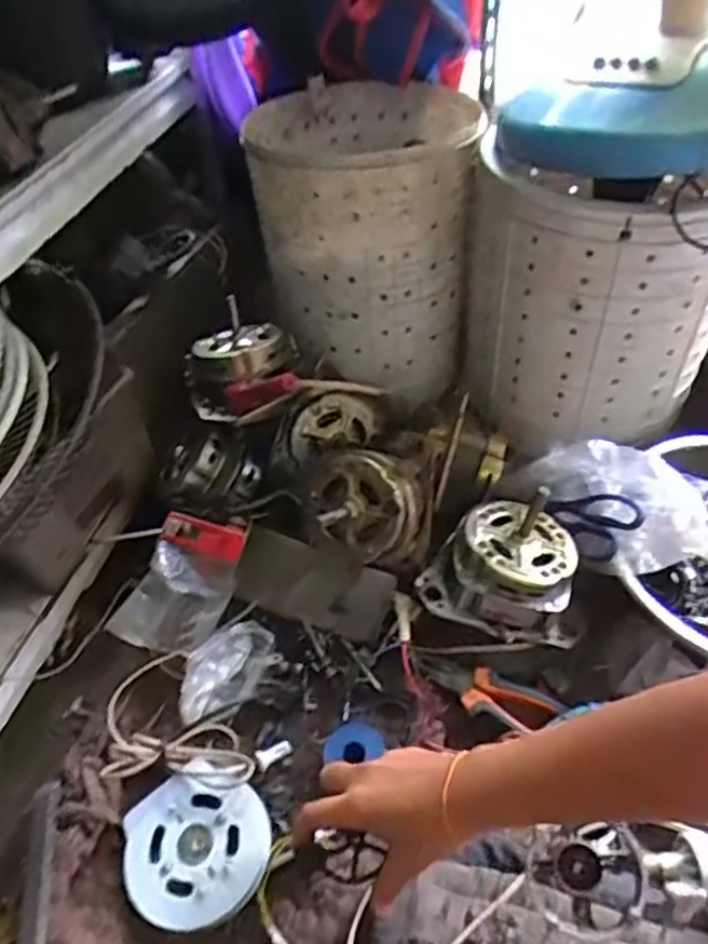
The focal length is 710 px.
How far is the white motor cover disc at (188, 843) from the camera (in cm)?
61.0
